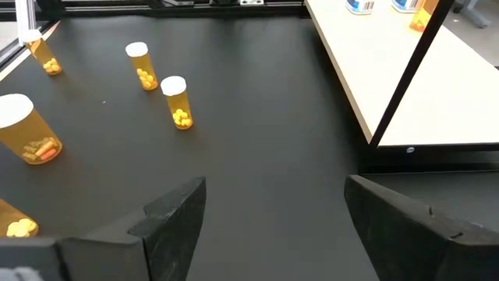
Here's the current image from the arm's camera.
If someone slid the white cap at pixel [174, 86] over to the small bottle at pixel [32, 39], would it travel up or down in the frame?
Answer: Up
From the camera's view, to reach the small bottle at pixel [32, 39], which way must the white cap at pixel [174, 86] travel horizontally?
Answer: Left
